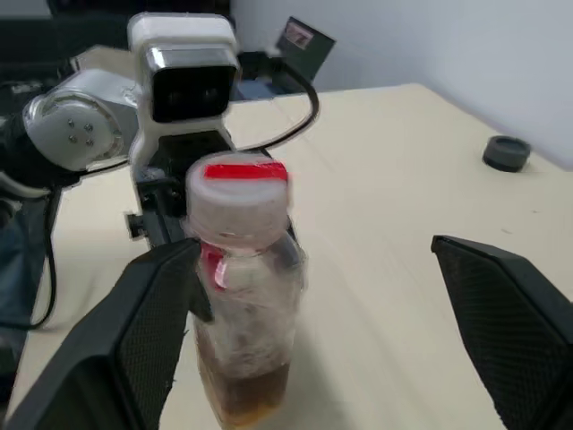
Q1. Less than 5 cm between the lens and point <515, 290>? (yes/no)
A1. No.

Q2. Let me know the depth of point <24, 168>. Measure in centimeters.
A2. About 25.0 cm.

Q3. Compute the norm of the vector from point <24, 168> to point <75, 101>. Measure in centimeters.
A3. About 6.7 cm.

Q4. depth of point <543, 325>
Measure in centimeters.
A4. About 6.1 cm.

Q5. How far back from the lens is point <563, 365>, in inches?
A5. About 2.2 in.

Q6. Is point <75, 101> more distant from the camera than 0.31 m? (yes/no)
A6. No.

